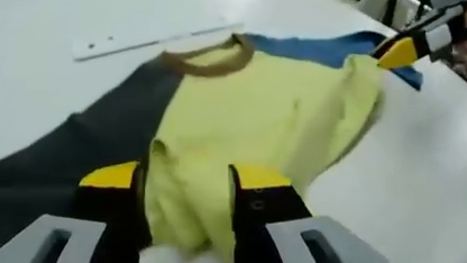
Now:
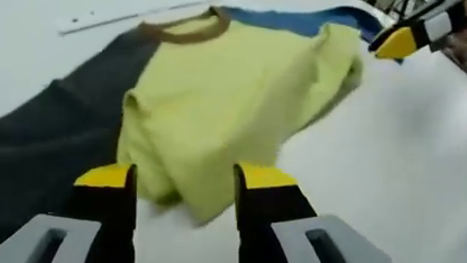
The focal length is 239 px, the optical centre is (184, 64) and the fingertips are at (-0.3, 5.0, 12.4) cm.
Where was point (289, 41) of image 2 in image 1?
[314, 73]
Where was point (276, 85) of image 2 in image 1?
[309, 128]
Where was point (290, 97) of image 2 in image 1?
[318, 138]
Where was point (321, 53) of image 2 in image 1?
[348, 88]
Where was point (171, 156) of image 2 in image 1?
[200, 202]
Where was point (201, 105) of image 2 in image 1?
[229, 147]
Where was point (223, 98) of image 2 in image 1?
[251, 138]
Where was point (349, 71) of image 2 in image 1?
[374, 105]
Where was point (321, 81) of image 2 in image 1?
[347, 117]
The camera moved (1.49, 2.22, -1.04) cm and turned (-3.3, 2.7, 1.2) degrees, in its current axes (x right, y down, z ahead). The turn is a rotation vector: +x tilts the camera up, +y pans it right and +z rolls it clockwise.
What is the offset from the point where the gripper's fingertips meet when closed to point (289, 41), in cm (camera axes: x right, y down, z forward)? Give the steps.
Match in image 1: (314, 73)
Lens distortion: too large to triangulate
Depth by eye ≈ 30.0 cm
Right of the camera ≈ 14.2 cm
Down from the camera ≈ -3.2 cm
From the fingertips = (right, down, depth) - fingertips = (14.2, -3.2, 30.0) - (-0.3, 5.0, 12.4) = (14.5, -8.2, 17.6) cm
Between the fingers? no
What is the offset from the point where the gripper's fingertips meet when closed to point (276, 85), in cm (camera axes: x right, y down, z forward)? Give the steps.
Match in image 1: (309, 128)
Lens distortion: too large to triangulate
Depth by eye ≈ 18.4 cm
Right of the camera ≈ 7.5 cm
Down from the camera ≈ 1.7 cm
From the fingertips = (right, down, depth) - fingertips = (7.5, 1.7, 18.4) - (-0.3, 5.0, 12.4) = (7.8, -3.3, 6.0) cm
Between the fingers? no
